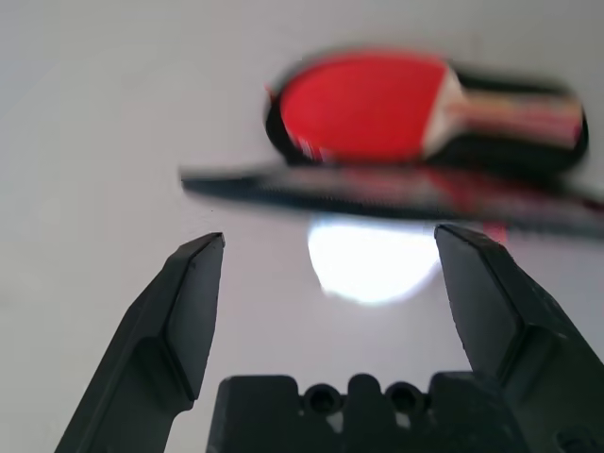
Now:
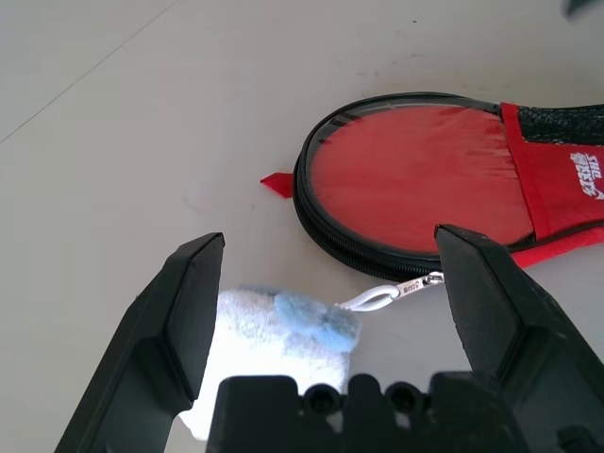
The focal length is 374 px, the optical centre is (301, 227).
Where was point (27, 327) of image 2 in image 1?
[187, 216]
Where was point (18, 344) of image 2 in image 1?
[182, 227]
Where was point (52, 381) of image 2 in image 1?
hidden
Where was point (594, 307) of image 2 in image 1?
out of view
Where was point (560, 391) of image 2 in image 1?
on the gripper
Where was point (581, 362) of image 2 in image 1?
on the gripper
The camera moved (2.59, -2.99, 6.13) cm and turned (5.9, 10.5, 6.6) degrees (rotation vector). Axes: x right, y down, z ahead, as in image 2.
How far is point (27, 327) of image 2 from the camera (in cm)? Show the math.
In image 1: (187, 216)
Lens distortion: small
Corrected for the turn = (187, 216) rotated by (-5.9, -10.5, -6.6) degrees = (108, 274)
Parallax in x = 108 - 27 = 81 px
Pixels from centre = 108 - 301 = -193 px
Depth = (focal length * move right - pixels from centre * move ahead) / parallax = (374 * 2.59 - (-193) * 6.13) / 81 = (968.66 - (-1183.09)) / 81 = 2151.75 / 81 = 26.6 cm
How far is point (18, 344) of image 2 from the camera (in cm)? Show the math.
In image 1: (182, 227)
Lens distortion: small
Corrected for the turn = (182, 227) rotated by (-5.9, -10.5, -6.6) degrees = (103, 286)
Parallax in x = 103 - 18 = 85 px
Pixels from centre = 103 - 301 = -198 px
Depth = (focal length * move right - pixels from centre * move ahead) / parallax = (374 * 2.59 - (-198) * 6.13) / 85 = (968.66 - (-1213.74)) / 85 = 2182.4 / 85 = 25.7 cm
